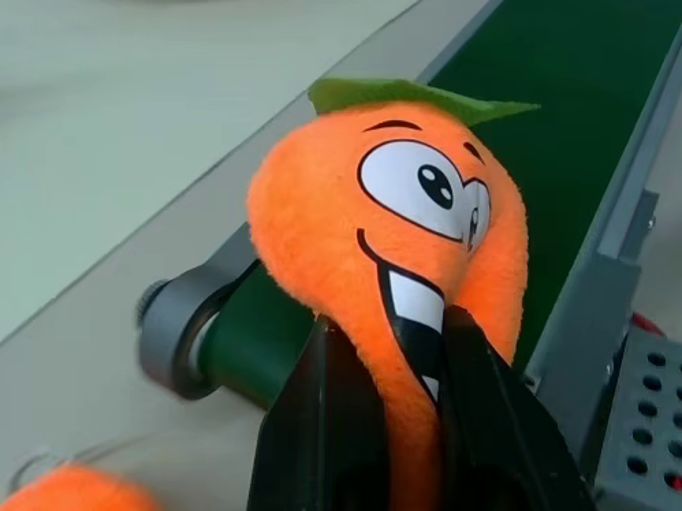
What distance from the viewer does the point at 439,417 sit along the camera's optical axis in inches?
2.84

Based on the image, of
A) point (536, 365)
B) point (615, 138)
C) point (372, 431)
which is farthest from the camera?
point (615, 138)

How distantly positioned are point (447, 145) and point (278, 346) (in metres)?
0.071

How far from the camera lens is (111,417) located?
0.197 metres

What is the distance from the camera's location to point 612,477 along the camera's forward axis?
14.9cm

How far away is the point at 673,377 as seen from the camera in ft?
0.535

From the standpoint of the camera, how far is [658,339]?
0.172 m

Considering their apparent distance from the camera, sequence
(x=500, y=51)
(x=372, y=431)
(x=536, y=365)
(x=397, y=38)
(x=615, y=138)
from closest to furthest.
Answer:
(x=372, y=431) < (x=536, y=365) < (x=615, y=138) < (x=500, y=51) < (x=397, y=38)

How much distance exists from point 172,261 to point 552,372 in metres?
0.177

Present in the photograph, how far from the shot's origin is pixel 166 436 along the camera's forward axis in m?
0.192

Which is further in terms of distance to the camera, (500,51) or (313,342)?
(500,51)

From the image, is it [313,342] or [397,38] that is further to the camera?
[397,38]

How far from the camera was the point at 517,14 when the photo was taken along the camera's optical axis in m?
0.257

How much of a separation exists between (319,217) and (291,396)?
31 mm

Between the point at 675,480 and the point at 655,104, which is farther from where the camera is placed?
the point at 655,104

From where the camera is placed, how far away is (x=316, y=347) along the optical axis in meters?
0.076

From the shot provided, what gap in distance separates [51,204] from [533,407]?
0.917ft

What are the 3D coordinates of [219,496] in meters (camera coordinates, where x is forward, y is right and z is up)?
(0.178, -0.041, -0.082)

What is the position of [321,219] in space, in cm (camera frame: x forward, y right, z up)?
(8.8, -0.3, 0.6)

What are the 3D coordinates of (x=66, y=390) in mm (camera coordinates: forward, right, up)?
(205, -107, -53)

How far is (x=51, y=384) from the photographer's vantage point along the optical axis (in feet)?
0.679

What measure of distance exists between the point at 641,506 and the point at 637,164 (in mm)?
107

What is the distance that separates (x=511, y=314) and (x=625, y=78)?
0.505ft
